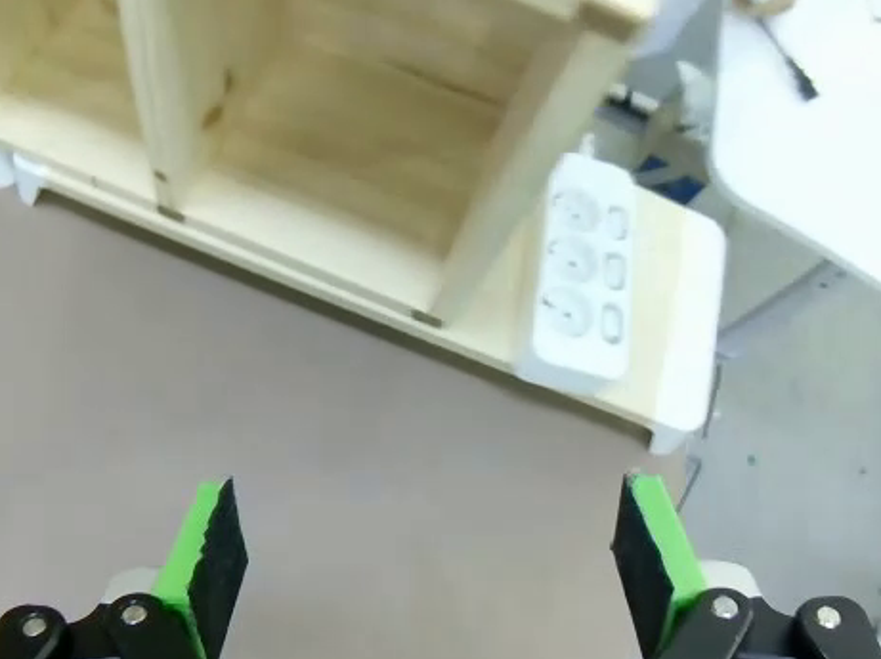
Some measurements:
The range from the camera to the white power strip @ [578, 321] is 0.455 m.
